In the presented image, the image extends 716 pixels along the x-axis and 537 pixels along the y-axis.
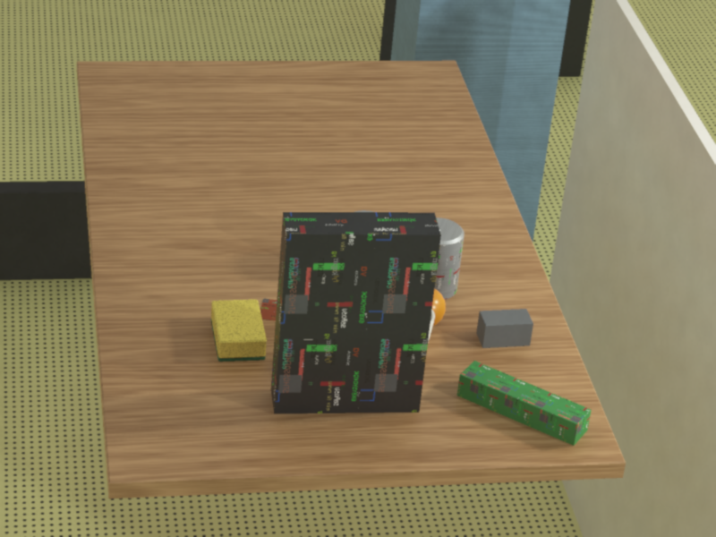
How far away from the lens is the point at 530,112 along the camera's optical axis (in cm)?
401.0

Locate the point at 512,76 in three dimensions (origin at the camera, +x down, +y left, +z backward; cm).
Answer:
(-39.6, -31.9, -395.5)

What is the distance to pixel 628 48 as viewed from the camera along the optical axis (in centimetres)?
341.5

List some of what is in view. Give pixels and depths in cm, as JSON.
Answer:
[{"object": "sponge", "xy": [238, 330], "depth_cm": 276.9}, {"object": "block", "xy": [504, 328], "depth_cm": 283.0}]

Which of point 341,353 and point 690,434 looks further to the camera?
point 690,434

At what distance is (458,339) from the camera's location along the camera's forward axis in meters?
2.858

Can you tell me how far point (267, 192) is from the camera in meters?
3.164

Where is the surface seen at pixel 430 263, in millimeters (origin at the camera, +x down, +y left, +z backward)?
(-7, -98, -2561)

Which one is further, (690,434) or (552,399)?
(690,434)

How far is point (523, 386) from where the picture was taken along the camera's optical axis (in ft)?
8.885

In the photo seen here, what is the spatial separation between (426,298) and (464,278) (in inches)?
16.22

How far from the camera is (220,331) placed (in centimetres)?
276.4

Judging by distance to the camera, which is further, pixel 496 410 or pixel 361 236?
pixel 496 410

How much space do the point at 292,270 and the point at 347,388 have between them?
0.217 meters

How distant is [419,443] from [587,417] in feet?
0.788

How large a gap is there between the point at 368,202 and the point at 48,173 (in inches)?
69.31

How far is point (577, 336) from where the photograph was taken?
3.765m

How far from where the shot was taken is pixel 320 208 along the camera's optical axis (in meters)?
3.138
